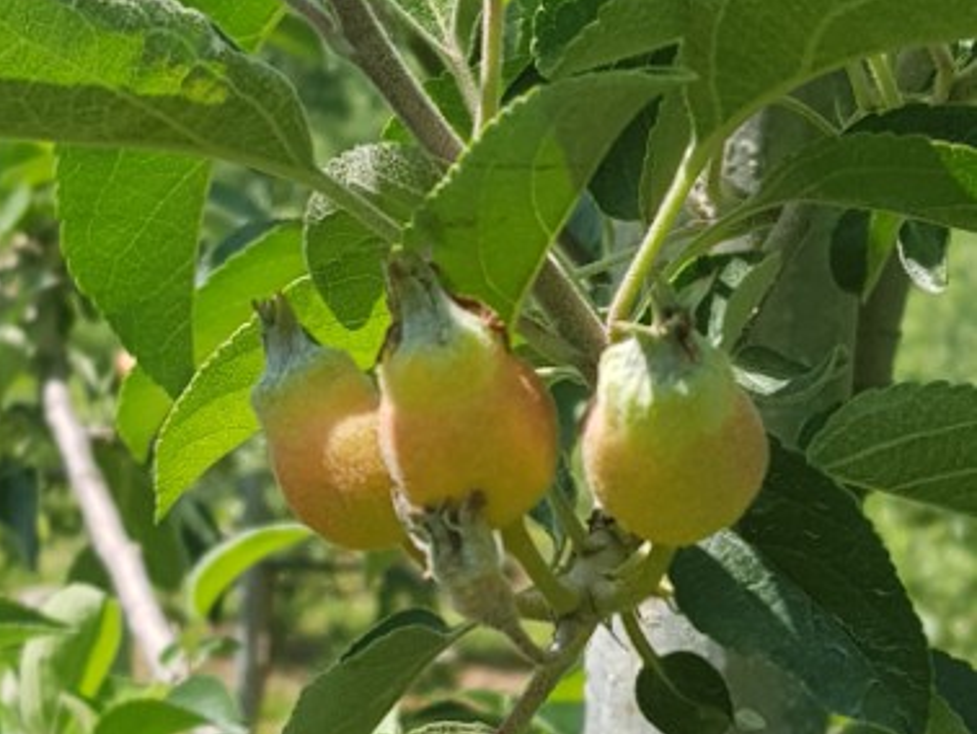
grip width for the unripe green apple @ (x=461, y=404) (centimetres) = 2
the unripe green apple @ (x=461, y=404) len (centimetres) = 3
